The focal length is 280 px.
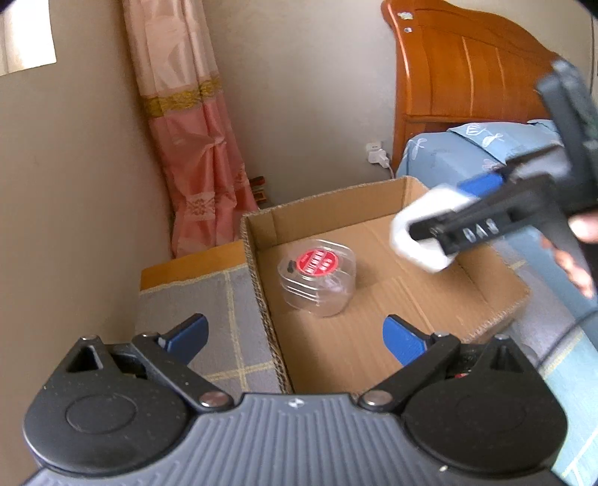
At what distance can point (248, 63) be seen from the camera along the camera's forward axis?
83.6 cm

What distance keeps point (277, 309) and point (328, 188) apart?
105.7cm

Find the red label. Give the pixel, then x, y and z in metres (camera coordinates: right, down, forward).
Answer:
(317, 262), at (0.023, 0.012, 0.287)

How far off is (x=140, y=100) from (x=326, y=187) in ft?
2.920

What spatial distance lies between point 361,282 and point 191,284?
0.719 ft

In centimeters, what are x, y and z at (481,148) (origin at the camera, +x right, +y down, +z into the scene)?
(72.2, -39.5, 85.4)

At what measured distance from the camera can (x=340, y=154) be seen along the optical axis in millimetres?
1182

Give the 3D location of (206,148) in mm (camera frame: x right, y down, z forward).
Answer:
(-247, -285, 712)

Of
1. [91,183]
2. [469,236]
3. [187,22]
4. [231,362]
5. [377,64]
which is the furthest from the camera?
[377,64]

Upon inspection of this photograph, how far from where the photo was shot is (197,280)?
0.359 m

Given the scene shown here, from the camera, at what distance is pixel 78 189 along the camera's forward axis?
0.311 meters

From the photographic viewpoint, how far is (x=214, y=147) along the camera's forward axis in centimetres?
72.2

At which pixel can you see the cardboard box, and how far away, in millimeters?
[497, 303], 246 millimeters

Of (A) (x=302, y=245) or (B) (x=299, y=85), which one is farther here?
(B) (x=299, y=85)

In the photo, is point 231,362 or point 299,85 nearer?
point 231,362

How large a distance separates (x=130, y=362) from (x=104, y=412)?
1.54 inches

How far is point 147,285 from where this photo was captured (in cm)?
36.1

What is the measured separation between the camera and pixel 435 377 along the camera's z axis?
71 mm

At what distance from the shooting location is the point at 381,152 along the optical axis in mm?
1185
